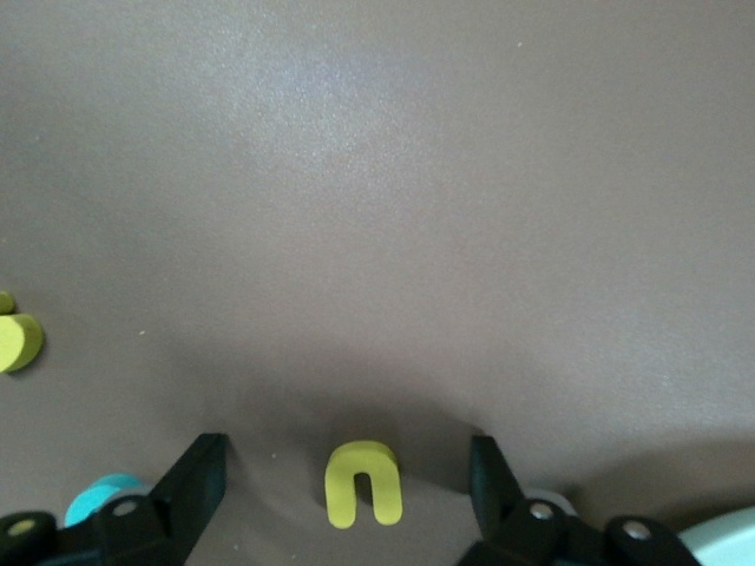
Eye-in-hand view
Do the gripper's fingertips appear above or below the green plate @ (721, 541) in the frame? Above.
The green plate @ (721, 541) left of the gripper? No.
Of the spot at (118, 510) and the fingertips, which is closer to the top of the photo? The fingertips.
